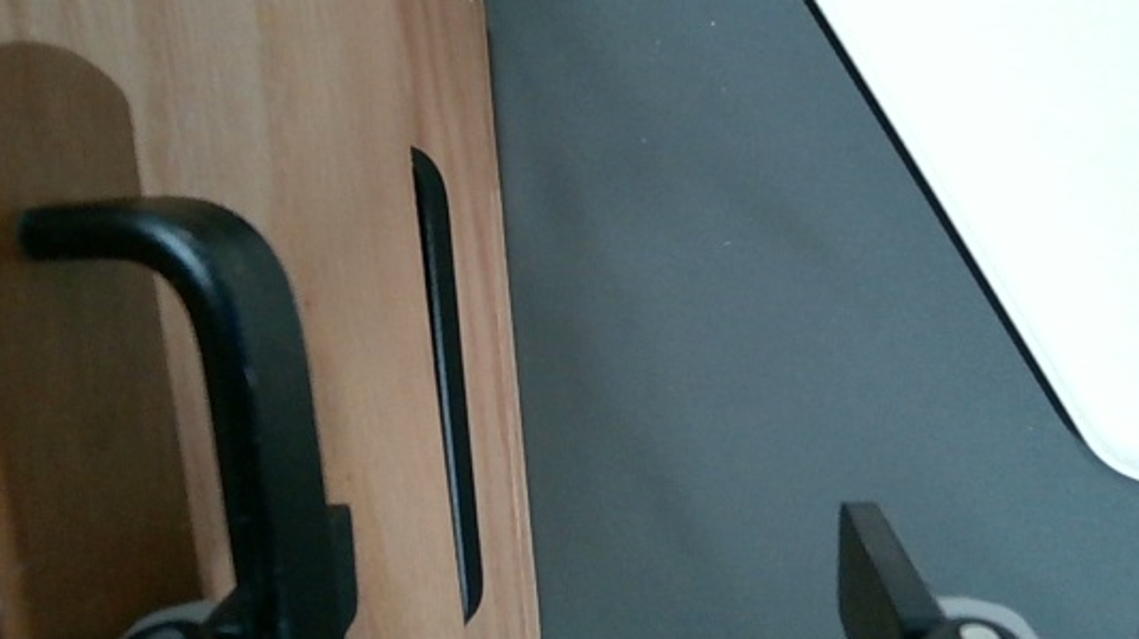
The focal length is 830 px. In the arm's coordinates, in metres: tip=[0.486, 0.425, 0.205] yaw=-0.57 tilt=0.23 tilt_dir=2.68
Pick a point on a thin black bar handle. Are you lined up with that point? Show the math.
Thin black bar handle: at (229, 278)
Where the gripper would land: (736, 278)
Gap right in the image ≈ -0.032 m
Gap up in the image ≈ 0.056 m
Image right, in the arm's axes = (cos(yaw), sin(yaw)) = (cos(-0.57), sin(-0.57)) = (0.842, -0.540)
Image up, in the arm's axes = (-sin(yaw), cos(yaw)) = (0.540, 0.842)
Move = gap right * image right + gap up * image up = -0.032 * (0.842, -0.540) + 0.056 * (0.540, 0.842) = (0.003, 0.064) m
Goal = tip + move = (0.486, 0.425) + (0.003, 0.064) = (0.489, 0.489) m
Distance to move = sqrt(0.003^2 + 0.064^2) = 0.064 m
Lined up (within 0.02 m)? 0.064 >= 0.02, so no
